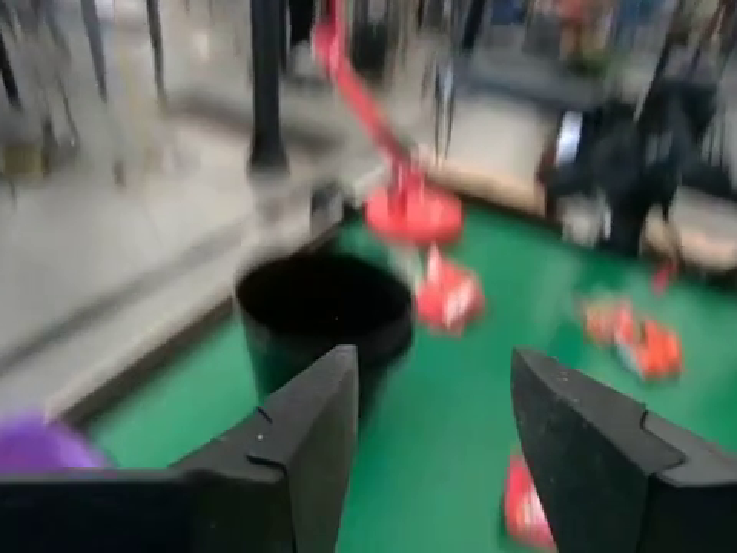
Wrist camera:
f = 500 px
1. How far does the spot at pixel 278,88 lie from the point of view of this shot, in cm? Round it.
267 cm.
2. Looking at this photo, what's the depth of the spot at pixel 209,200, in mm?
2442 mm.
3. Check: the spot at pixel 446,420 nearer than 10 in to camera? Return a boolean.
False
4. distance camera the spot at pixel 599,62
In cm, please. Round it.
107 cm.
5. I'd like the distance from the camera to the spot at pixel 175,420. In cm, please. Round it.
42 cm.
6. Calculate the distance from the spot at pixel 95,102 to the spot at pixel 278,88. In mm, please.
1434 mm.
